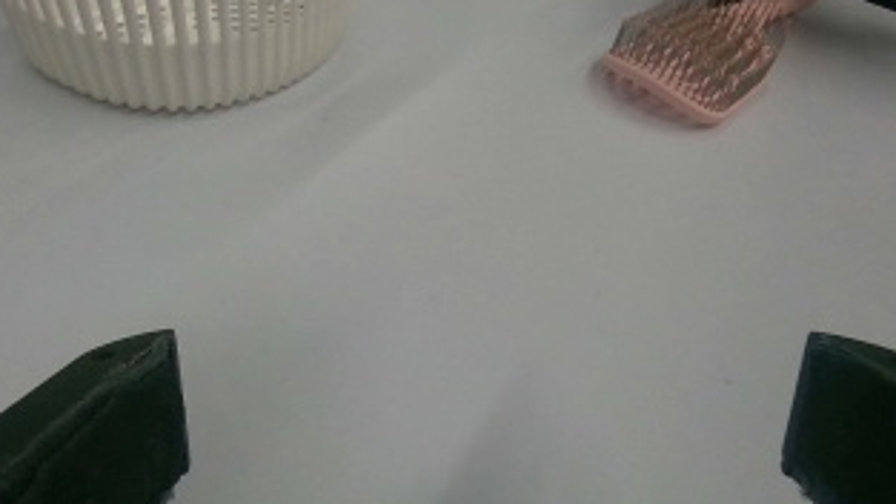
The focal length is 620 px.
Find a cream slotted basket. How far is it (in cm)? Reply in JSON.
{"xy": [161, 38], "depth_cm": 22.3}
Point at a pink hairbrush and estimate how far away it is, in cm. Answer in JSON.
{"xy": [694, 52], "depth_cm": 32.7}
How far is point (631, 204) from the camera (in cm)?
26.6
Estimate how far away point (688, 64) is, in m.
0.324
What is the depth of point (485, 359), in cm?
20.2
